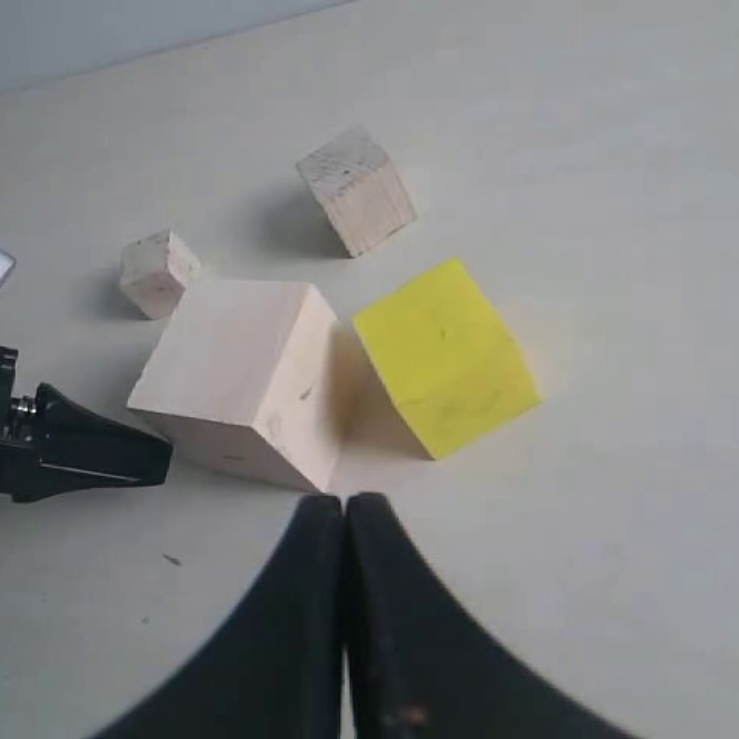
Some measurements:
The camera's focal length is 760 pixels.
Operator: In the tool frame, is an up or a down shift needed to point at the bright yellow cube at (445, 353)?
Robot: Down
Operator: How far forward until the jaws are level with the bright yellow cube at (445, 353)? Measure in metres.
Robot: 0.217 m
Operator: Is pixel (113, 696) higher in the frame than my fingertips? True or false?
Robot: False
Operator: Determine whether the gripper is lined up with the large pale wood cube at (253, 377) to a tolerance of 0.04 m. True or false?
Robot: False
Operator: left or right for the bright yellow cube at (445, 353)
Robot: Right
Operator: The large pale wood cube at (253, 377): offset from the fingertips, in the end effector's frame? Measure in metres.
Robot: Left by 0.037 m, down by 0.066 m, forward by 0.225 m
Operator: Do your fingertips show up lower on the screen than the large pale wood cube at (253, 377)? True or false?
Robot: True
